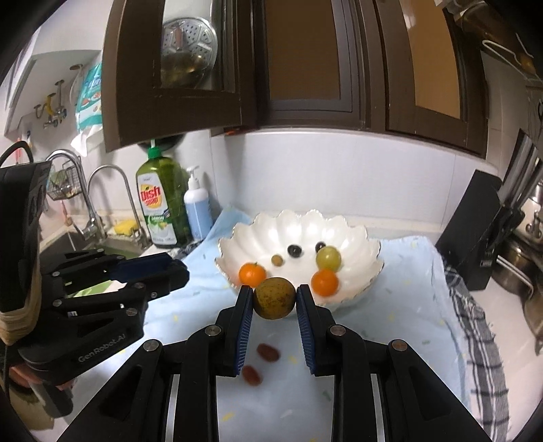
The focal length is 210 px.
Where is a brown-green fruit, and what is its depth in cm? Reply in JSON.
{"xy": [274, 298], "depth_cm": 11.2}
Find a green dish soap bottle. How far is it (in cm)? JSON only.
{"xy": [161, 178], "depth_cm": 40.2}
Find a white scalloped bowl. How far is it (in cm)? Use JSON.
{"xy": [253, 243], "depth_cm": 44.0}
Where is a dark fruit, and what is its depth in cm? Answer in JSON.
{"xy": [268, 353], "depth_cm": 23.9}
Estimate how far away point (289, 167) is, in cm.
44.8
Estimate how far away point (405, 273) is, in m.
0.356
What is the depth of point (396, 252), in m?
0.407
